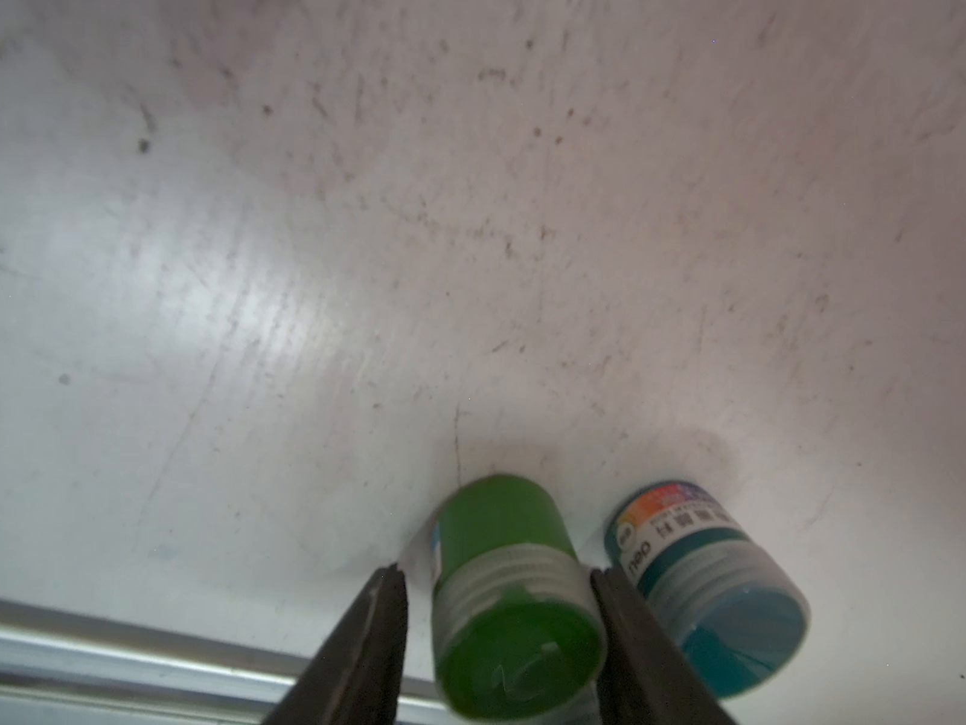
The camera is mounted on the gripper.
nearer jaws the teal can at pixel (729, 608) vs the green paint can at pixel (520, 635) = The green paint can.
